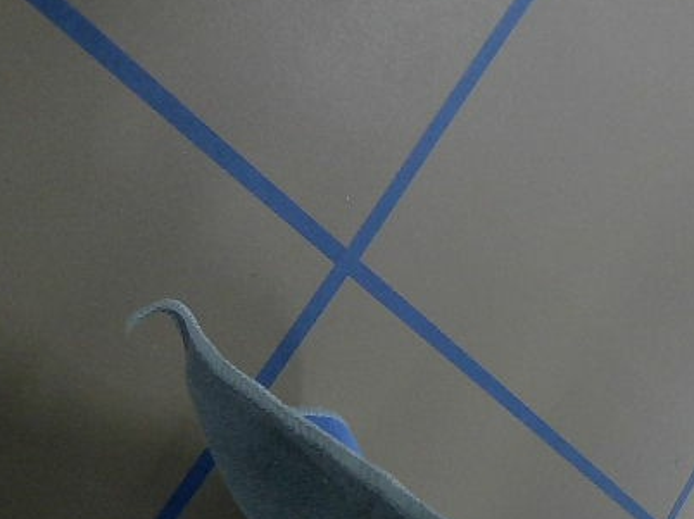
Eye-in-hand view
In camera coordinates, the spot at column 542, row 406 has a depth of 0.517 m.
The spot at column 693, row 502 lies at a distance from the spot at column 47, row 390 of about 0.522 m.
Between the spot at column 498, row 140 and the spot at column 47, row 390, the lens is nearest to the spot at column 47, row 390.
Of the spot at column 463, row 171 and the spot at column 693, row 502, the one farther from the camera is the spot at column 693, row 502.
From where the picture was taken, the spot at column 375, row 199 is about 0.421 m away.
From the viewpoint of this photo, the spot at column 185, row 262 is 0.374 m away.
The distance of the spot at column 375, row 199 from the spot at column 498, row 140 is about 0.089 m.
